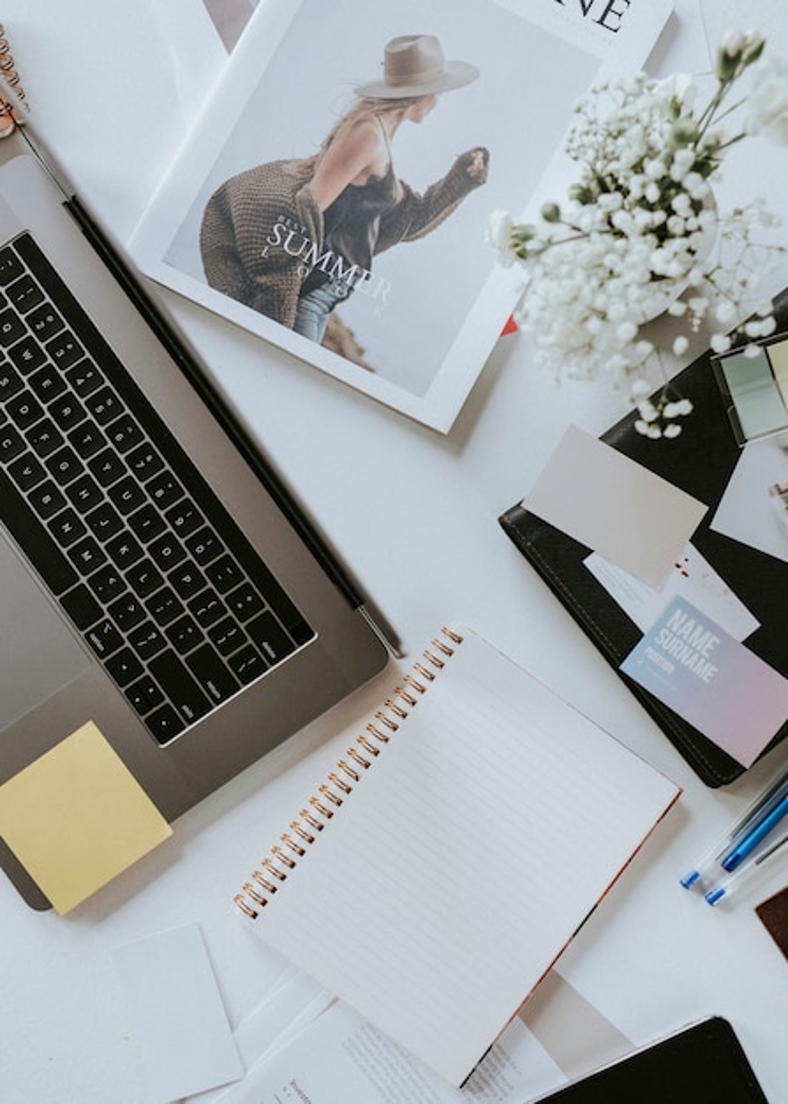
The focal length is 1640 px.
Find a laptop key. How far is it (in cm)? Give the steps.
Pixel: (180, 686)
Edges: (159, 655), (200, 716)
Size in pixels = √((200 - 159)² + (716 - 655)²) = 73 px
True size ≈ 4.1 cm
Depth = focal length × true size / size in pixels = 1640 × 4.1 / 73 = 92.1 cm
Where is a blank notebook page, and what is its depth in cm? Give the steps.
Pixel: (466, 857)
Edges: (356, 1006), (572, 709)
Size in pixels = √((572 - 356)² + (1006 - 709)²) = 367 px
True size ≈ 20.7 cm
Depth = focal length × true size / size in pixels = 1640 × 20.7 / 367 = 92.5 cm
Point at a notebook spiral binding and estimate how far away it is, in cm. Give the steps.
Pixel: (342, 780)
Edges: (244, 914), (452, 632)
Size in pixels = √((452 - 244)² + (914 - 632)²) = 350 px
True size ≈ 20.0 cm
Depth = focal length × true size / size in pixels = 1640 × 20.0 / 350 = 93.7 cm
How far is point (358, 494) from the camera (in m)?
0.945
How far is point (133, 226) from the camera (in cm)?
94.8
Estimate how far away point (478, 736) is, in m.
0.930
